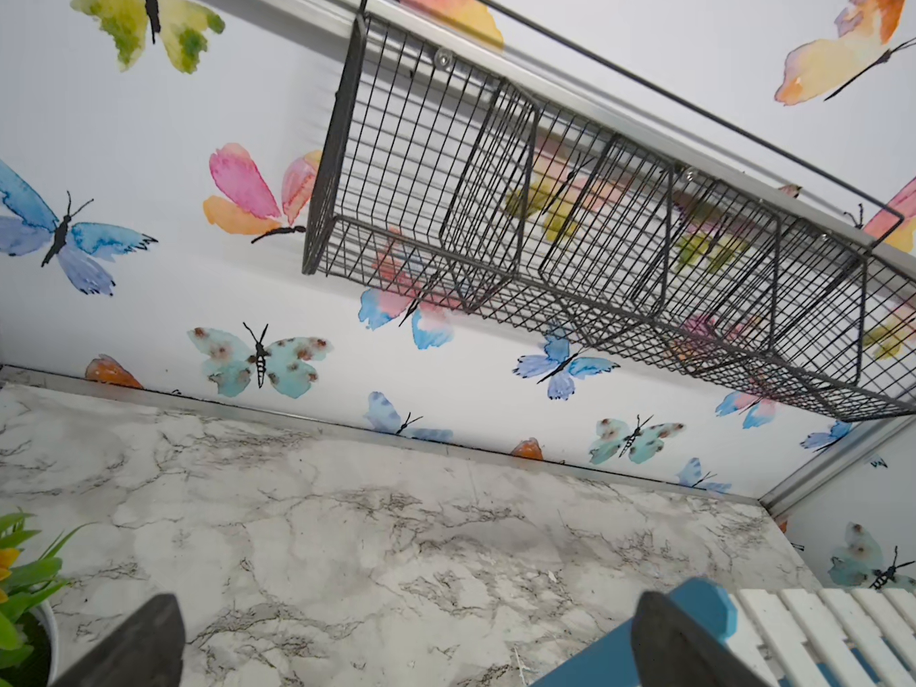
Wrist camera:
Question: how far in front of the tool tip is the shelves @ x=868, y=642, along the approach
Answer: 7.4 cm

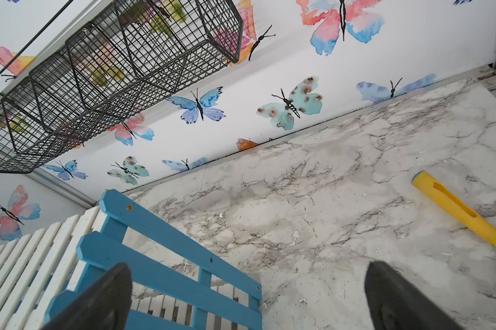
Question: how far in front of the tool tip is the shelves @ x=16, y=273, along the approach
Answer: 10.0 cm

